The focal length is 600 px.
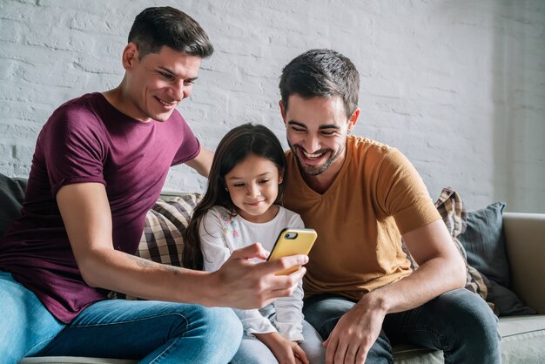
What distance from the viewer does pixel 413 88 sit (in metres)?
2.89

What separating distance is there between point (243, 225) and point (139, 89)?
48cm

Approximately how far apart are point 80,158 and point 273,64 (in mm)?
1316

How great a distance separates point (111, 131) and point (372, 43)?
1.62 meters

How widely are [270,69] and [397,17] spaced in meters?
0.74

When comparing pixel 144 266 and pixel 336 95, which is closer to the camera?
pixel 144 266

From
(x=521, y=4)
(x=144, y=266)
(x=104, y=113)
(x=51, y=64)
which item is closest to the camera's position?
(x=144, y=266)

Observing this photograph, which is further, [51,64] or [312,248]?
[51,64]

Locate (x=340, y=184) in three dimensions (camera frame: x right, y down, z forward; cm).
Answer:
(20, 1, 173)

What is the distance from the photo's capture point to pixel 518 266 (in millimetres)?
2270

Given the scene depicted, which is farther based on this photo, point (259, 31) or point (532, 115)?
point (532, 115)

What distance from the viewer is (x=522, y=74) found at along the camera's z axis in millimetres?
3127

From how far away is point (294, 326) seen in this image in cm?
154

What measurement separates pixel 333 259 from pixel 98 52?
120cm

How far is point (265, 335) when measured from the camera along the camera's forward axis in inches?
58.8

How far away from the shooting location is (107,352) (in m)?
1.35

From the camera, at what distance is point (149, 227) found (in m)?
1.81

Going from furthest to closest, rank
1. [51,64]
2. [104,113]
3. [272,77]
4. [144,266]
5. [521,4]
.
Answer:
[521,4]
[272,77]
[51,64]
[104,113]
[144,266]

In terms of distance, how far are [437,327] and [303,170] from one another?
23.0 inches

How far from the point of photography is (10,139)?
212cm

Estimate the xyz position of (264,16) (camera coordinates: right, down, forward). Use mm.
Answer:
(-35, -706, 2545)

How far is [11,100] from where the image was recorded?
6.95 ft

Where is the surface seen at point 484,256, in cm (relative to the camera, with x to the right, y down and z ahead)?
(81, 28, 227)
